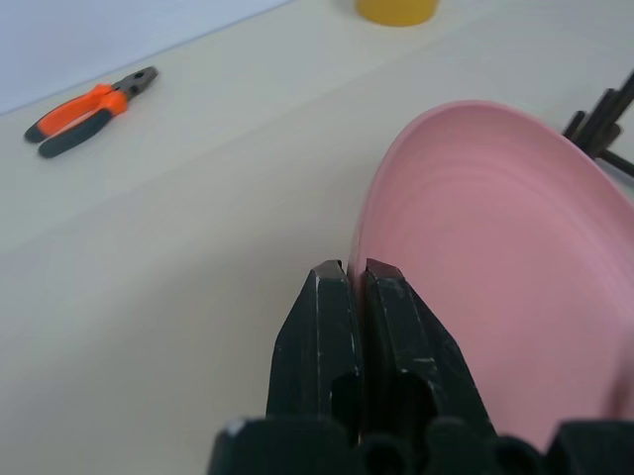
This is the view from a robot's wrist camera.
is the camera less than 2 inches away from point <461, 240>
no
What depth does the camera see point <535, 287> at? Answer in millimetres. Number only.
172
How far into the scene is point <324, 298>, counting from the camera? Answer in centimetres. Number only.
7.5
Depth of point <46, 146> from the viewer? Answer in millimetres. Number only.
373
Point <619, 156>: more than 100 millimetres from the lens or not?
yes
